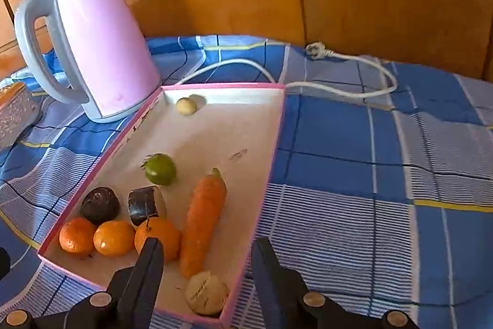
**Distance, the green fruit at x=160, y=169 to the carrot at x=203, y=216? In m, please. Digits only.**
0.084

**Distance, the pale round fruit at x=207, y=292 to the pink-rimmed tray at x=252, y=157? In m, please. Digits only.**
0.165

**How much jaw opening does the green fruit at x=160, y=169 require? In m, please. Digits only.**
0.033

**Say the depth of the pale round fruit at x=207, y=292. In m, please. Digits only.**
0.183

